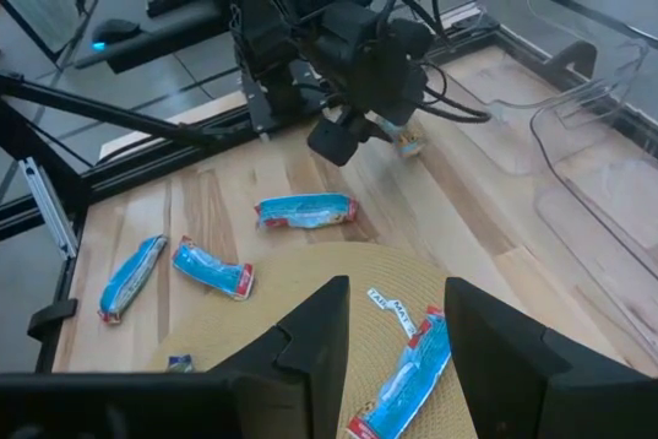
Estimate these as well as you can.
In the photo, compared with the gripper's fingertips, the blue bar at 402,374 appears lower.
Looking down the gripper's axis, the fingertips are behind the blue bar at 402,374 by 6.7 inches.
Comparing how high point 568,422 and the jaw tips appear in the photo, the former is lower.
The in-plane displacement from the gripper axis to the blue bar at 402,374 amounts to 0.9 inches to the right and 7.1 inches down.
